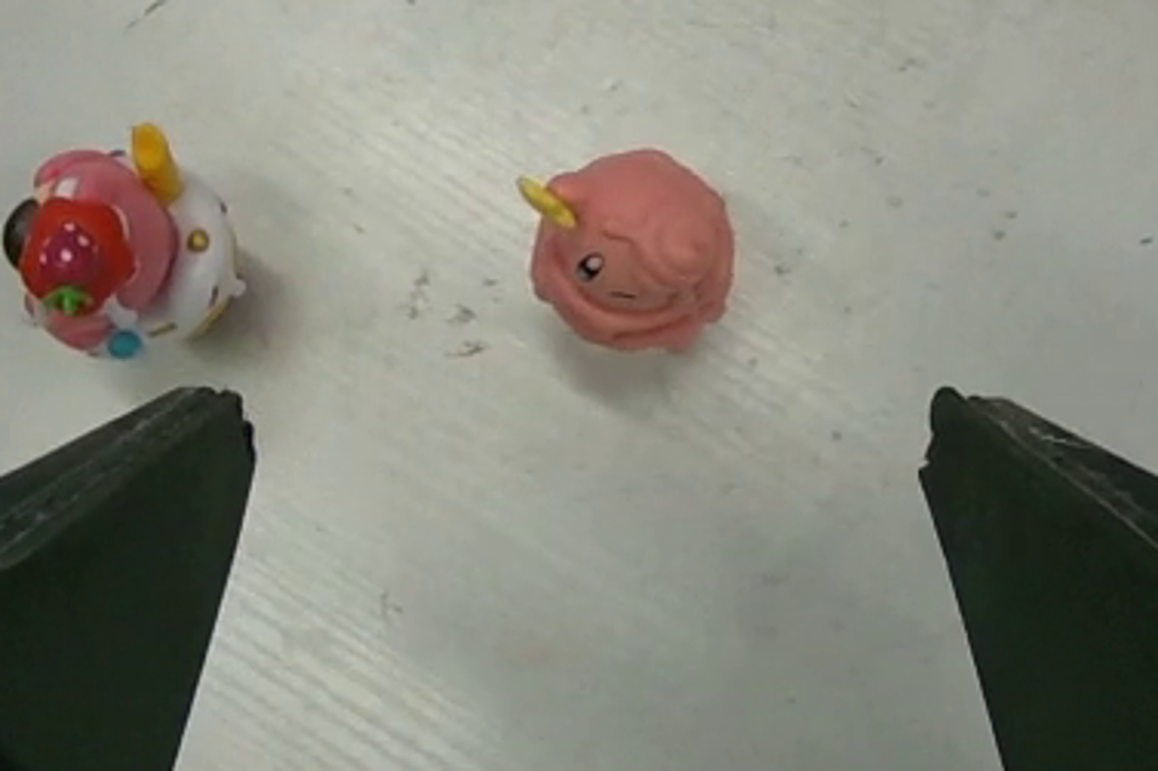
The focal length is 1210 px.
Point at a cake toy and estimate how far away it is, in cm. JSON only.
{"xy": [118, 247], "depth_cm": 20.3}
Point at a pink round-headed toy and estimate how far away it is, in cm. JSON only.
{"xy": [637, 238], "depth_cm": 20.3}
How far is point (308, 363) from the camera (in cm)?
27.0
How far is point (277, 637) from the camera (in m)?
0.26
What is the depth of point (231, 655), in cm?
25.7
